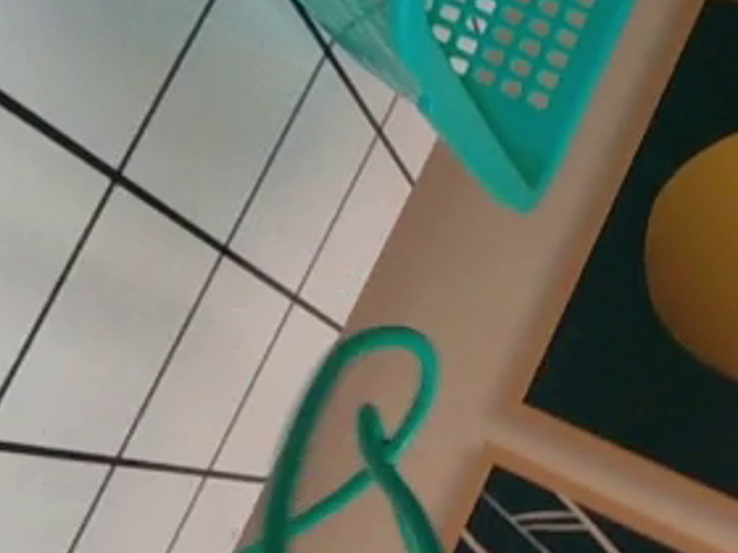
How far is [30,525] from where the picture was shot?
40.5 centimetres

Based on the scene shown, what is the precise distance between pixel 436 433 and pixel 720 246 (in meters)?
0.219

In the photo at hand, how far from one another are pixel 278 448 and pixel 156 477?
0.140 metres

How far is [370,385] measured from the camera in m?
0.692

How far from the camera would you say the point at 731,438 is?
629 mm

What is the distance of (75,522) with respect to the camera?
43.4cm

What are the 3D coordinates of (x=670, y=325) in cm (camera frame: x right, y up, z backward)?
(19.2, -3.1, -65.4)

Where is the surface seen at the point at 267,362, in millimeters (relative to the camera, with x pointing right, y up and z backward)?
(-53, -45, -553)

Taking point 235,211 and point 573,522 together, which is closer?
point 235,211

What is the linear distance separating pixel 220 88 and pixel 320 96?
0.088 metres

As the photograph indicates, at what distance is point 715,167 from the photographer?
67.1 cm

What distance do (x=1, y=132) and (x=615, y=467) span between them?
1.497 ft

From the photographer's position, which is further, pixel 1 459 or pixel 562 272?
pixel 562 272

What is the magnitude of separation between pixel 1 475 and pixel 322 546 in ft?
1.083

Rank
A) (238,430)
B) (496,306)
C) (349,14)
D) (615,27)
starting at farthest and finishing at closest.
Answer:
(496,306)
(238,430)
(615,27)
(349,14)

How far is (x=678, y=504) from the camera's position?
0.628m

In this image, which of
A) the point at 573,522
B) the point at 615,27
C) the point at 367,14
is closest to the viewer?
the point at 367,14

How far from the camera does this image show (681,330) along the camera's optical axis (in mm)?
652

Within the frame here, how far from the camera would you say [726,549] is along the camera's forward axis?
24.23 inches

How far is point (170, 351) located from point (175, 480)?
0.088 meters

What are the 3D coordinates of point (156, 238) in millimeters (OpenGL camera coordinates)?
(-81, 15, -402)

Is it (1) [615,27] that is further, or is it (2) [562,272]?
(2) [562,272]

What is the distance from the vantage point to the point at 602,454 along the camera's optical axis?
646 mm
